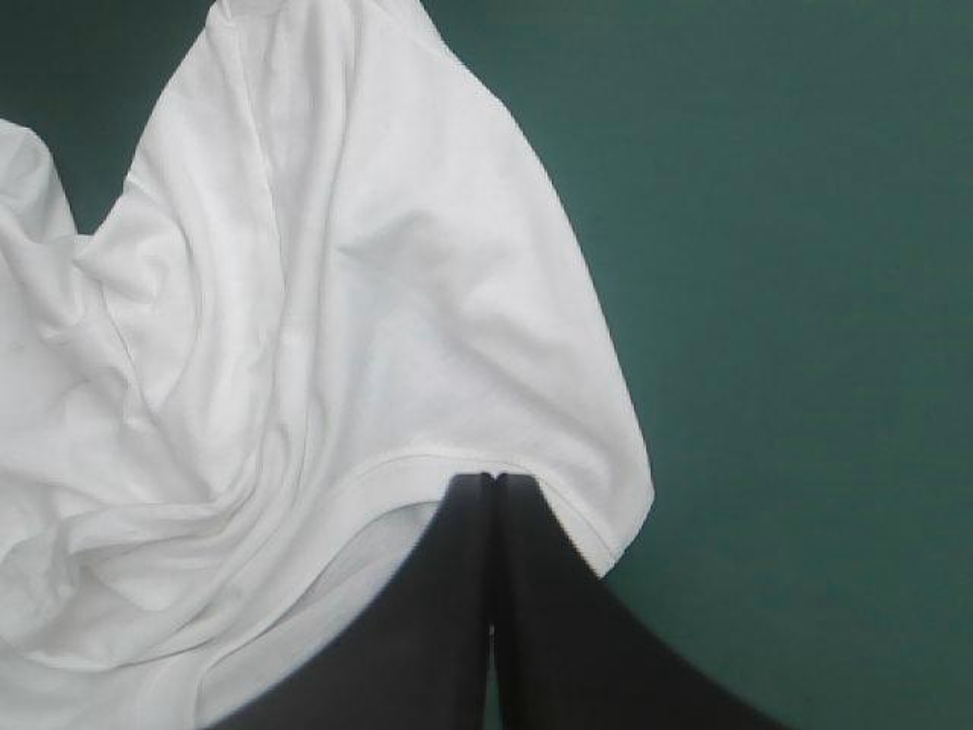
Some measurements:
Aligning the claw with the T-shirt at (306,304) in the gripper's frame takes 0.08 m left and 0.04 m down.
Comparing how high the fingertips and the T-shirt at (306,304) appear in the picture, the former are lower.
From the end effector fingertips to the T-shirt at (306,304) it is 0.23 m.
